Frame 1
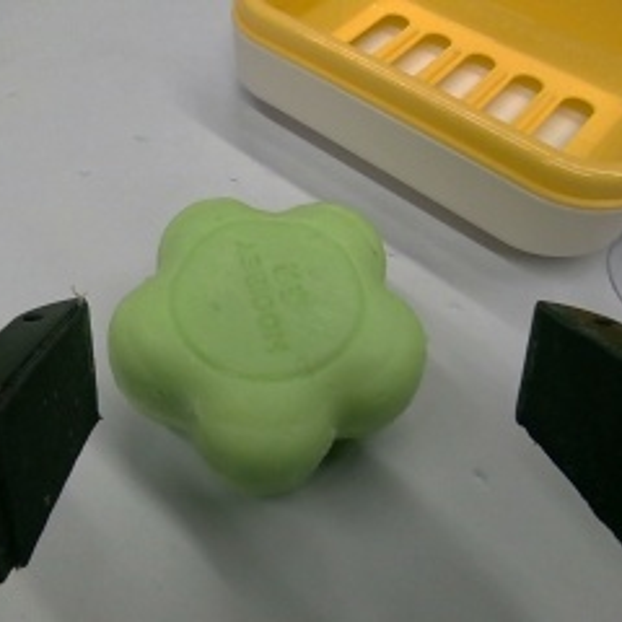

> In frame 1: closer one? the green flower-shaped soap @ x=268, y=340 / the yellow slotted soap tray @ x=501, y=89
the green flower-shaped soap
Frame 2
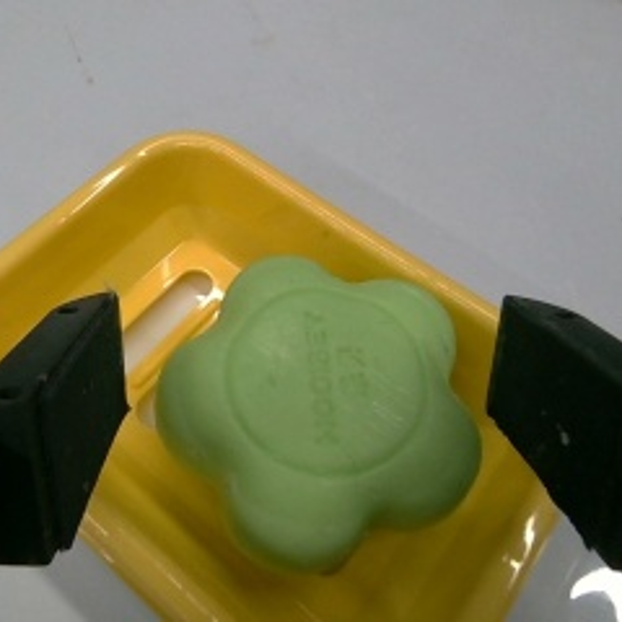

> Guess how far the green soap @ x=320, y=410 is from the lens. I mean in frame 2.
103 millimetres
